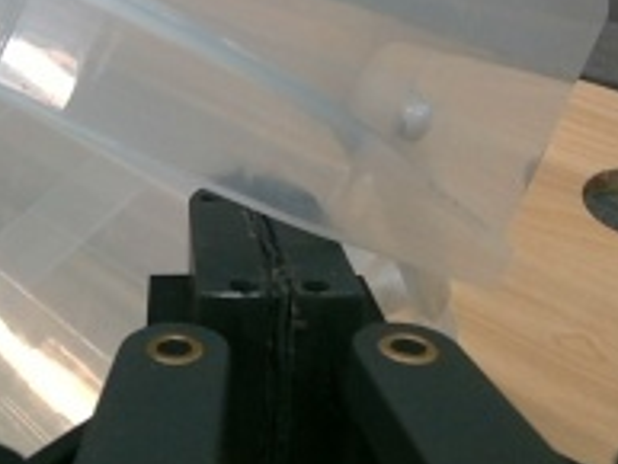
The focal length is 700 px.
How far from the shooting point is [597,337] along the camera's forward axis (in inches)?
13.13

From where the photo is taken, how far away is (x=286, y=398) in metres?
0.08

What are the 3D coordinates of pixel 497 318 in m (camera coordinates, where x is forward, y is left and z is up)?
(0.340, -0.084, -0.039)

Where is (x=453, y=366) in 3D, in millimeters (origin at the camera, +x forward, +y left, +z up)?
(74, -14, -13)

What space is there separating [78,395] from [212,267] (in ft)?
0.83

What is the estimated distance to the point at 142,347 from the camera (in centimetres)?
7.2

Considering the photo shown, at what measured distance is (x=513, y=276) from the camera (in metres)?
0.35

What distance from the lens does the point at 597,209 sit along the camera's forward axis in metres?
0.39

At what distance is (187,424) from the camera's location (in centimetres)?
6.2

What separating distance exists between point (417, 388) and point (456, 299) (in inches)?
11.13

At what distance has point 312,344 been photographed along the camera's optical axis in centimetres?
8.3

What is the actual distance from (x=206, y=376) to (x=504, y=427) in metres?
0.03

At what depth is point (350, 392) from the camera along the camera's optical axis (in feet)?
0.25

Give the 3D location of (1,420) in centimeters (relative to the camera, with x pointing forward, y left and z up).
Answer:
(30.3, 13.9, -8.7)

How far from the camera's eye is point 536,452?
62 millimetres
